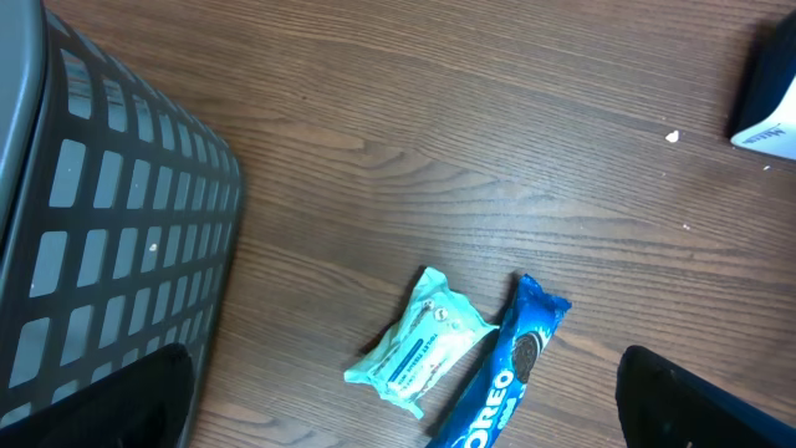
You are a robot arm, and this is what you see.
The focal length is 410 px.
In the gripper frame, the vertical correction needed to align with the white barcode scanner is 0.9 cm up.
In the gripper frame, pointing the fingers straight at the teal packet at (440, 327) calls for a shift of 3.6 cm right and 16.6 cm down.
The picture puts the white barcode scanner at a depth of 32.4 cm.
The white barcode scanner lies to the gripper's right.
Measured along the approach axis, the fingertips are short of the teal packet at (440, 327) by 21.0 cm.
